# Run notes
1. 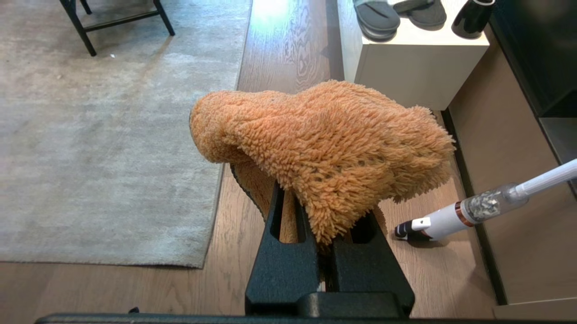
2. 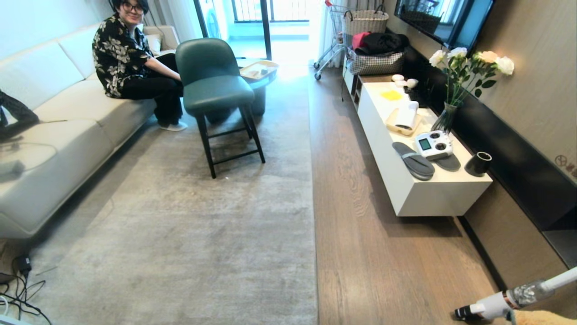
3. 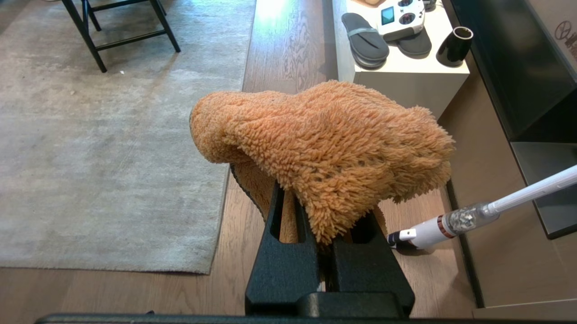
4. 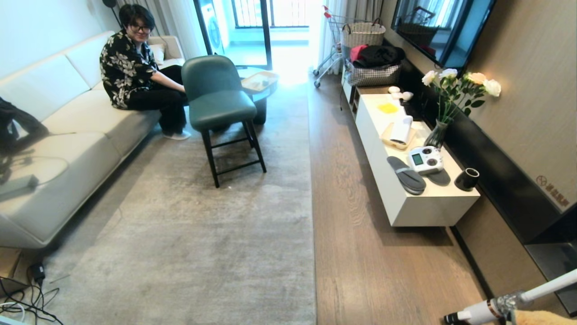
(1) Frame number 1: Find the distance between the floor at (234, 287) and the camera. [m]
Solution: 0.911 m
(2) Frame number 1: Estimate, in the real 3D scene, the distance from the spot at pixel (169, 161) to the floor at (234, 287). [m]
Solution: 0.551 m
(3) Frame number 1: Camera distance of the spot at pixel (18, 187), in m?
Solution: 1.081 m
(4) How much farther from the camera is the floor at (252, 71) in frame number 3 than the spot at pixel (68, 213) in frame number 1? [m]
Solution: 0.504 m
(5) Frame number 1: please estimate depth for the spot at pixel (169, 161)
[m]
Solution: 1.136 m
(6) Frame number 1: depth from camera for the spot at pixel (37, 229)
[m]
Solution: 1.001 m
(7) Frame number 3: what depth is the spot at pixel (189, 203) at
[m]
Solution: 1.160 m
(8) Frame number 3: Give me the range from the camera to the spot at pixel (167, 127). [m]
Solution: 1.348 m
